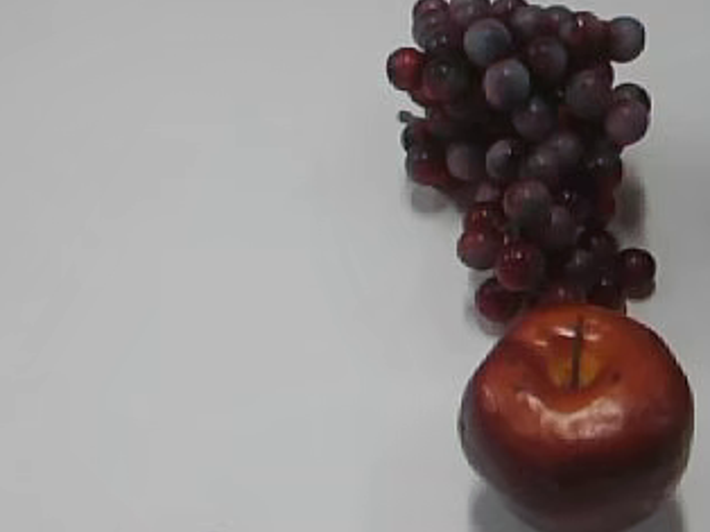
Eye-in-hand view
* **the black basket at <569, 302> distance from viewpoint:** not in frame
* **red apple pixel:** <577, 419>
